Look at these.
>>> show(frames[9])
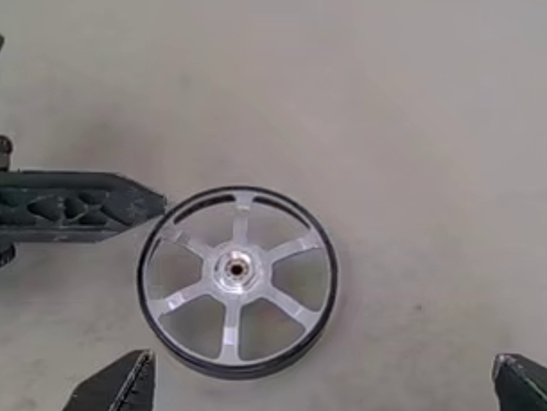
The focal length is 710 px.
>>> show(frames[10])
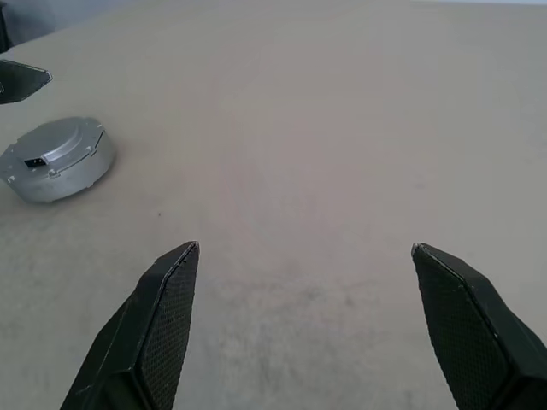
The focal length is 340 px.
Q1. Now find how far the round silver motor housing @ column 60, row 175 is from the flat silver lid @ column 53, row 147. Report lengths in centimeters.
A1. ~2.4 cm

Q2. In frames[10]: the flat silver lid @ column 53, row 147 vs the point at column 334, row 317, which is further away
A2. the flat silver lid @ column 53, row 147

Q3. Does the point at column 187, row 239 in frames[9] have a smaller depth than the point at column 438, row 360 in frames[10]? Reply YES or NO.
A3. NO

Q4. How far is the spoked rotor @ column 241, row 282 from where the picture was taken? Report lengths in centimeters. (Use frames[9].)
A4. ~28.0 cm

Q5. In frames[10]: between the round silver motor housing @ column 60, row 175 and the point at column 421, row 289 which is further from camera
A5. the round silver motor housing @ column 60, row 175

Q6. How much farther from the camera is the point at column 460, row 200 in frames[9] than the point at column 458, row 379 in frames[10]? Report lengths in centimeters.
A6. 24.4 cm

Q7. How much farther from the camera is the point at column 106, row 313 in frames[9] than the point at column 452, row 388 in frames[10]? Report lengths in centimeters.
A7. 21.5 cm

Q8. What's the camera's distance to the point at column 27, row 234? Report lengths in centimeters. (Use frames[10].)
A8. ~27.3 cm

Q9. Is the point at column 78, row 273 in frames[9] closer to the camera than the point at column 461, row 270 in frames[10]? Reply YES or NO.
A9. NO

